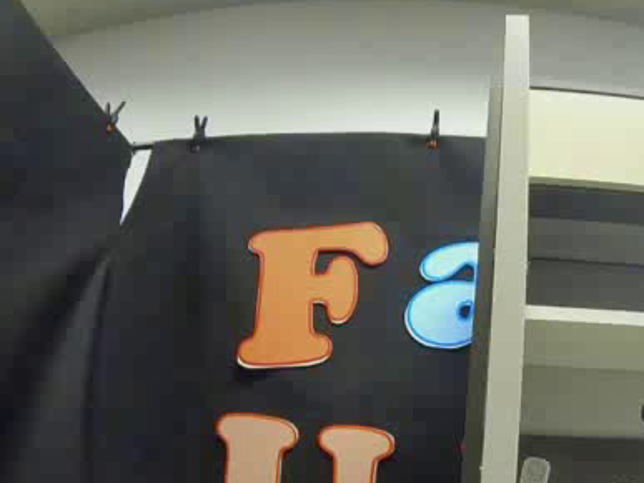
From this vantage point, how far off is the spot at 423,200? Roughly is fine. The spot at 423,200 sits about 43 in away.
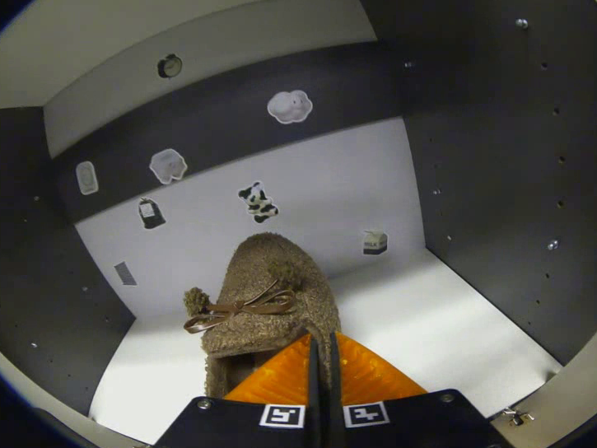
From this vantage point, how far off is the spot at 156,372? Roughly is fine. The spot at 156,372 sits about 9 in away.
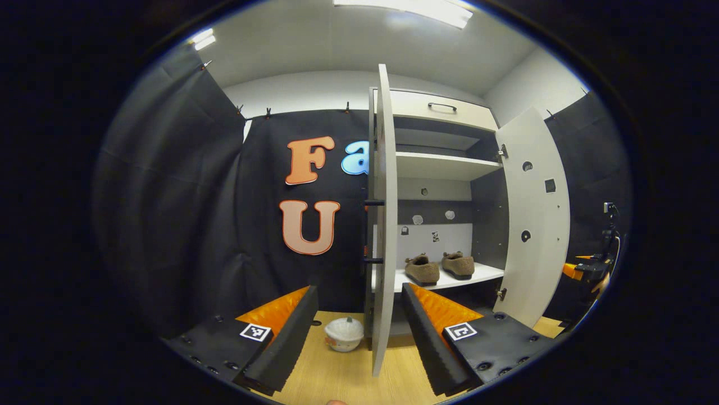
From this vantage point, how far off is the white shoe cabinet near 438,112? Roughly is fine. The white shoe cabinet near 438,112 sits about 22 in away.
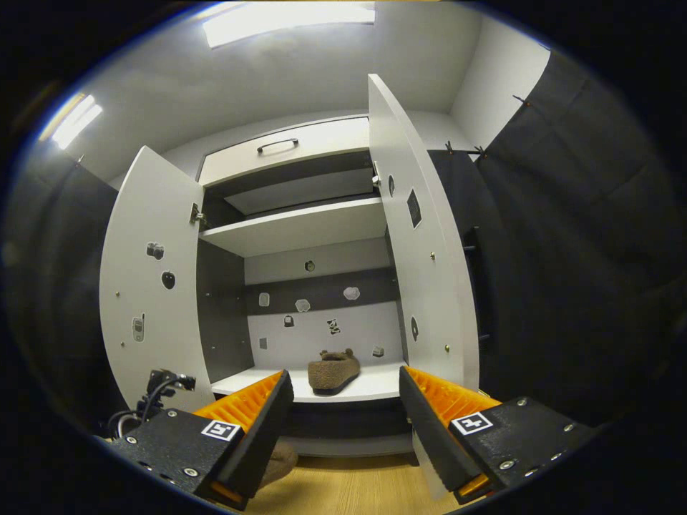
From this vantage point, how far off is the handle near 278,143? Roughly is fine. The handle near 278,143 sits about 22 in away.
